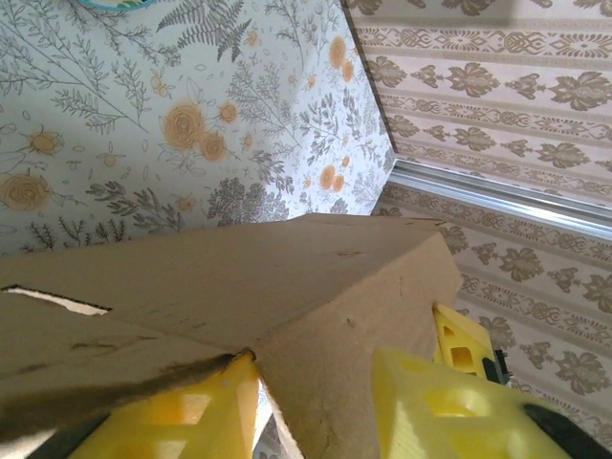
[request] Is the point at (567,117) out past 30 cm from the camera?
[reply] yes
[request] I'd like the distance from the camera to the point at (505,380).
[reply] 19.3 cm
[request] The point at (302,161) vs the point at (468,168): is the first one farther from the camera?
[reply] no
[request] How much farther off is the point at (506,320) than the point at (147,179)?
[reply] 31.1 cm
[request] Give the depth of the point at (22,153) relative to the camera.
[reply] 25.6 cm
[request] distance the point at (468,168) and the point at (505,380)
[reply] 61.5 cm
